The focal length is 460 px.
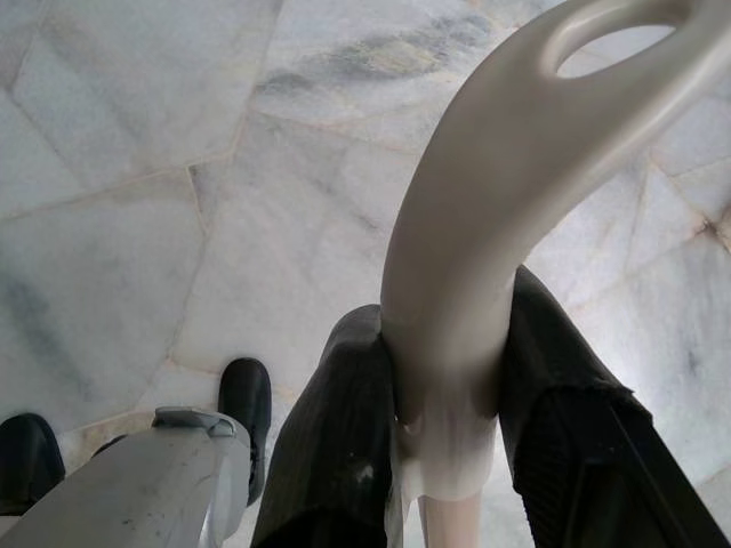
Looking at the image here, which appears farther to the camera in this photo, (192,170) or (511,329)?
(192,170)

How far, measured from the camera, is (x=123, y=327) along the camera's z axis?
643 millimetres

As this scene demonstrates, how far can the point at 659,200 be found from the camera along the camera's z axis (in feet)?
2.399

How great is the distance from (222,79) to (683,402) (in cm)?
86.2

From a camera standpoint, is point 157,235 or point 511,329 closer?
point 511,329

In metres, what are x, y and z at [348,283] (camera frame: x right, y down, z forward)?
(-0.026, 0.026, 0.672)

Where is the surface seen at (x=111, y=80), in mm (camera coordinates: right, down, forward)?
(-372, -269, 670)

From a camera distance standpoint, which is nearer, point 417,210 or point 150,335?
point 417,210

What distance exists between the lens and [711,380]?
72.5 cm

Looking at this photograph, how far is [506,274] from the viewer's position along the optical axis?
63 mm

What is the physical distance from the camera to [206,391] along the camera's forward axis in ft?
2.112

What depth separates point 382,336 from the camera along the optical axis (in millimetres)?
74

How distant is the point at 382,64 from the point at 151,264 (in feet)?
1.473

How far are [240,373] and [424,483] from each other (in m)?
0.578

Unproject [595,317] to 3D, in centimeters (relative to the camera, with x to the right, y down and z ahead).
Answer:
(35.3, 8.1, 71.1)

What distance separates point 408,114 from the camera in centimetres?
69.8

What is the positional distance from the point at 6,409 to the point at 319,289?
45.4 centimetres

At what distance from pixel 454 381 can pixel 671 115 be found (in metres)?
0.047

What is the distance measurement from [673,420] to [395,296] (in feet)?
2.743

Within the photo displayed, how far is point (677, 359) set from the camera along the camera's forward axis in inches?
28.39

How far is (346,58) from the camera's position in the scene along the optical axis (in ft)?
2.284
